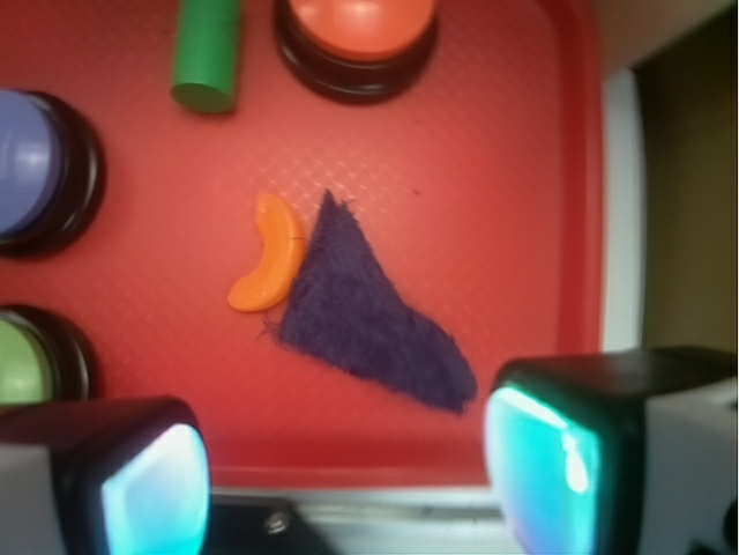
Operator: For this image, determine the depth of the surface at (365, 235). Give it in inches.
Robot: 7.9 in
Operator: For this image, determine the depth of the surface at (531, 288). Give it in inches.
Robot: 8.3 in
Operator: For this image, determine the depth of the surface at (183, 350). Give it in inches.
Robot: 7.6 in
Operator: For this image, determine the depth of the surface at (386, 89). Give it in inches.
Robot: 7.6 in
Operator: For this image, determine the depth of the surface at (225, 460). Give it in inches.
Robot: 7.4 in
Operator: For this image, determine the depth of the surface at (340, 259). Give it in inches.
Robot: 7.3 in
